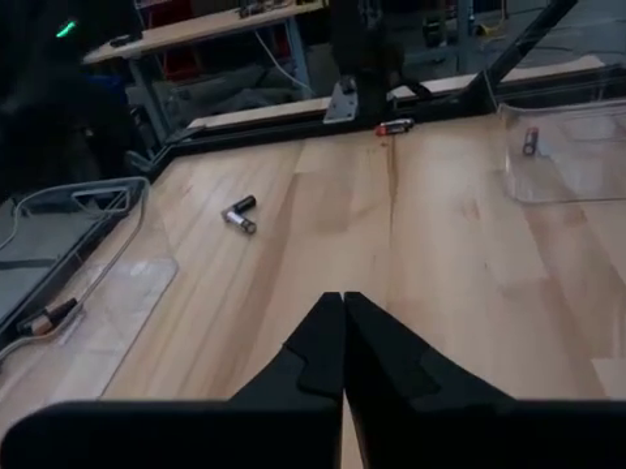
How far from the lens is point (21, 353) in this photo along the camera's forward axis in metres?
0.414

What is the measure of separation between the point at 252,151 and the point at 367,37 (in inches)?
10.07

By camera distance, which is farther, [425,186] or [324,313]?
[425,186]

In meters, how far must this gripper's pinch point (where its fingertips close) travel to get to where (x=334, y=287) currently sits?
0.297

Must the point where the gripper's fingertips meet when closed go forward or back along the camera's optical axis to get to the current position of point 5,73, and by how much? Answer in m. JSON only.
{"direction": "forward", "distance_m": 0.151}

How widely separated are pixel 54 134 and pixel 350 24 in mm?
426

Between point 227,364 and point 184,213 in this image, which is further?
point 184,213

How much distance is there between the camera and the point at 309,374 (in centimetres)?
6.3

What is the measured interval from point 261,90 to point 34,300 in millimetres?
3182

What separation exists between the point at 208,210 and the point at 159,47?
2.710 meters

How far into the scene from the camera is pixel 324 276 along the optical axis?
0.420m

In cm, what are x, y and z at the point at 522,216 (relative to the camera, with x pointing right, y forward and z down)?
(21.2, 43.3, -1.8)

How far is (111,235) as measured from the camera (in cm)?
57.8

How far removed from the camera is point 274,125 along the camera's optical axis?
29.33 inches

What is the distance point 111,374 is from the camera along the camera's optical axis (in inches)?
14.58

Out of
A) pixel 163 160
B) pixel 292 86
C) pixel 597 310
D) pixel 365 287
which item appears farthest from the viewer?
pixel 292 86

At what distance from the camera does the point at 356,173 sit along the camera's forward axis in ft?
1.885

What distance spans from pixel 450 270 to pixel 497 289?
1.76 inches

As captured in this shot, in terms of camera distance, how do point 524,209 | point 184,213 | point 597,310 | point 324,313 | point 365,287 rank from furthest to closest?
point 184,213, point 524,209, point 365,287, point 597,310, point 324,313

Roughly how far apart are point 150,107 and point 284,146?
293.7 centimetres

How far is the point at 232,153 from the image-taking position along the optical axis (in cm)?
72.3

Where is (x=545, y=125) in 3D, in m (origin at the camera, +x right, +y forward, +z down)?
(0.222, 0.407, -0.104)

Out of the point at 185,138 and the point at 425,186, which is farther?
the point at 185,138

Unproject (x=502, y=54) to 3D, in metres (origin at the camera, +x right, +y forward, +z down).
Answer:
(0.260, 0.586, -0.248)

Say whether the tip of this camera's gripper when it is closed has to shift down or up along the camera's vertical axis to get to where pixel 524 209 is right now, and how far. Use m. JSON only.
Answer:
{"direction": "up", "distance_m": 0.046}

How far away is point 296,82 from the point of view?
307.6 centimetres

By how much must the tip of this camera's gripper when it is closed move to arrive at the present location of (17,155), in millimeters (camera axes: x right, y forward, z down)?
(-206, 167, -73)
